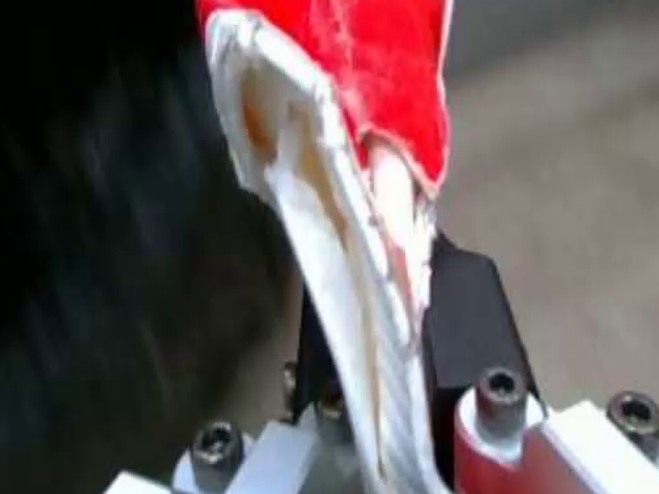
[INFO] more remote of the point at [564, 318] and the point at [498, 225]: the point at [498, 225]
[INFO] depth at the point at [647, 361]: 51.3 centimeters
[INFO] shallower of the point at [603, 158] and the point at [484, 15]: the point at [603, 158]
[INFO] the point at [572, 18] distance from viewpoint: 94.9 centimeters
